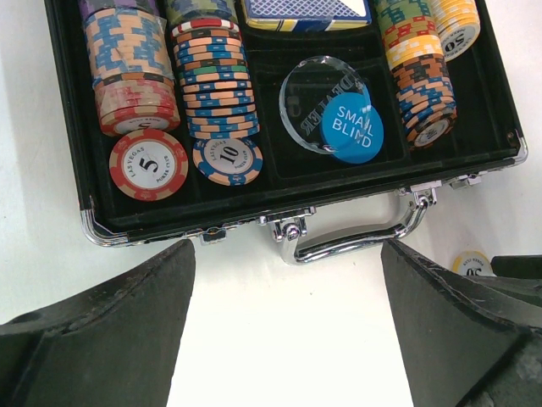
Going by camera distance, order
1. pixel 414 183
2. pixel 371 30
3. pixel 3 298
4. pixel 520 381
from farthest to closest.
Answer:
1. pixel 371 30
2. pixel 414 183
3. pixel 3 298
4. pixel 520 381

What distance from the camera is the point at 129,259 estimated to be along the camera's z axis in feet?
0.693

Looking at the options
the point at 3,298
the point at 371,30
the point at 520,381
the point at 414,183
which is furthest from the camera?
the point at 371,30

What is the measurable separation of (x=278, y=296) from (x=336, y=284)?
4.2cm

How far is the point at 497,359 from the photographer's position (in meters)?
0.065

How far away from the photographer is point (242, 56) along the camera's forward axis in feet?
0.675

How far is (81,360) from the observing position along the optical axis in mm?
71

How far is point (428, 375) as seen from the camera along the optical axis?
0.324 feet

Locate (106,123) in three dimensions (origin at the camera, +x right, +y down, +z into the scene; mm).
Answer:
(-80, -39, 181)

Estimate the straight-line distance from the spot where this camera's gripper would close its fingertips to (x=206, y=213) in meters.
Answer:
0.058

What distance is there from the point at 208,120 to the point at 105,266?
0.099 m

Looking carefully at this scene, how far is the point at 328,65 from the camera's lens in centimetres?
23.8

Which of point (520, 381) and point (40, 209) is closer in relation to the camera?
point (520, 381)

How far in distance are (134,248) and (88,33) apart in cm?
11.4

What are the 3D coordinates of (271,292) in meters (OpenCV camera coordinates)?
(0.001, 0.056, 0.231)

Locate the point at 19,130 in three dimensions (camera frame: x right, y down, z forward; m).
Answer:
(-0.137, -0.040, 0.206)

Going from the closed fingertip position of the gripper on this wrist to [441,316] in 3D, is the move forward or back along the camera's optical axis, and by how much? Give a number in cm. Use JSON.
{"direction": "back", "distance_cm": 6.0}

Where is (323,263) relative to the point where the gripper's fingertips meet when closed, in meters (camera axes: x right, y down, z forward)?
(0.029, 0.022, 0.095)

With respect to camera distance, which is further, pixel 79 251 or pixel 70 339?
pixel 79 251

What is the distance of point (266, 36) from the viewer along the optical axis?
23.3cm

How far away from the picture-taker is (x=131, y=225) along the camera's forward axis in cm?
18.0

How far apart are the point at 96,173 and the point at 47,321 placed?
13.1 centimetres

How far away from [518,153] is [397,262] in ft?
0.655

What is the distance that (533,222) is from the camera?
304 mm

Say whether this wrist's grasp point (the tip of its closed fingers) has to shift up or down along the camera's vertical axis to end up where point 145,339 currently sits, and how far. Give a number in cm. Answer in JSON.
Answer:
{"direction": "down", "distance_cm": 1.9}

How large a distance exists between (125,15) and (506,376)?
207 millimetres

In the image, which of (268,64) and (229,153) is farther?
(268,64)
